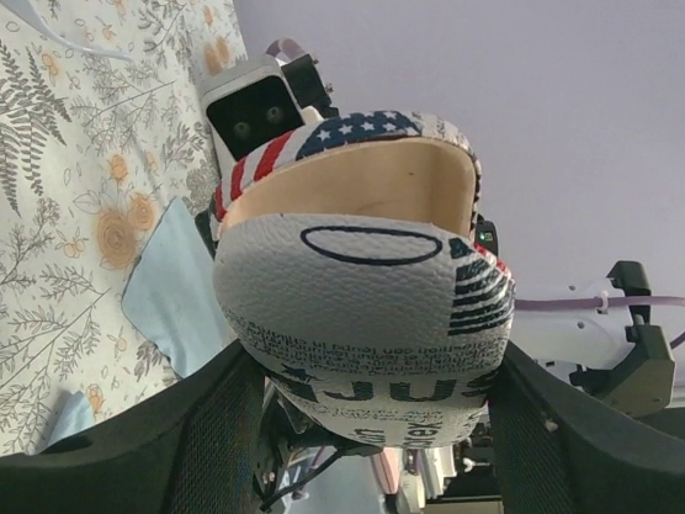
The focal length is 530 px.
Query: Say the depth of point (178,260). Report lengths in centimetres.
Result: 47.2 cm or so.
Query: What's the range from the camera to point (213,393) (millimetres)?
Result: Depth: 98 mm.
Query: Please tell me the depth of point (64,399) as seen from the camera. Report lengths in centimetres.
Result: 33.2 cm from the camera.
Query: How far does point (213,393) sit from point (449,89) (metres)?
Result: Close to 0.703 m.
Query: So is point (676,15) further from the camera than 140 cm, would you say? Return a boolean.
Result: false
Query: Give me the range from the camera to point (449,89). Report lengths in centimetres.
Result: About 72.9 cm from the camera.
